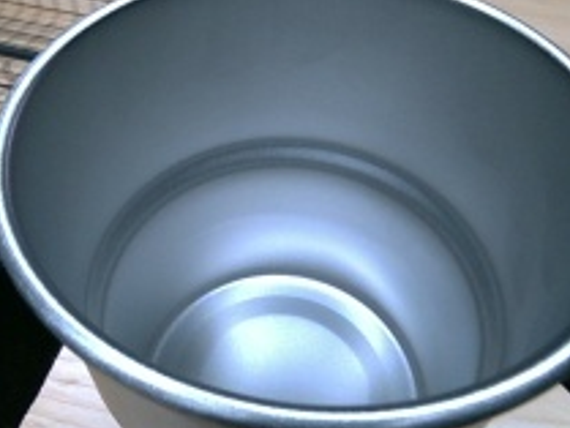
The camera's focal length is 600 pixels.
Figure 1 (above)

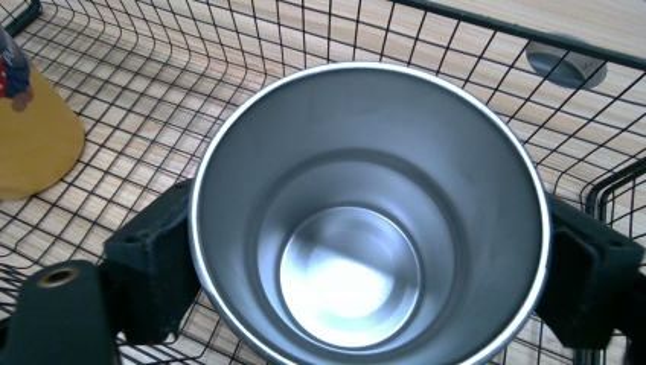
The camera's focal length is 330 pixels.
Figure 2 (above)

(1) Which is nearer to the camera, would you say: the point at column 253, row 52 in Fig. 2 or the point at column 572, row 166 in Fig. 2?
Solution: The point at column 572, row 166 in Fig. 2 sits closer.
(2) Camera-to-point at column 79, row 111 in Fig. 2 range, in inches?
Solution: The depth is 7.5 inches.
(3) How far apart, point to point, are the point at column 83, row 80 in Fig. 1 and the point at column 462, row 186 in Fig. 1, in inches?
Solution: About 2.5 inches, straight-line.
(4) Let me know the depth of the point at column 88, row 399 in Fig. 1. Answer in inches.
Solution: The point at column 88, row 399 in Fig. 1 sits about 7.4 inches away.
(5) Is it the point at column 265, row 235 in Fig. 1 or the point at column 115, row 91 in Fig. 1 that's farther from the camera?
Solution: The point at column 265, row 235 in Fig. 1, it's more distant.
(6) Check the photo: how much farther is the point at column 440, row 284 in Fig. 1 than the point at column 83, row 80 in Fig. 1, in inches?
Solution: Roughly 1.1 inches farther from the camera.
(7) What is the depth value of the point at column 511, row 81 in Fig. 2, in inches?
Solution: About 8.0 inches.
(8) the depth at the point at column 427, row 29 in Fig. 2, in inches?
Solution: Depth: 8.8 inches.
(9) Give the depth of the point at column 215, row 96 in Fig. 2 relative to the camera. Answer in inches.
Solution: That's 7.7 inches.
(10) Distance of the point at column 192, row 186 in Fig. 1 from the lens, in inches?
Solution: Depth: 4.4 inches.
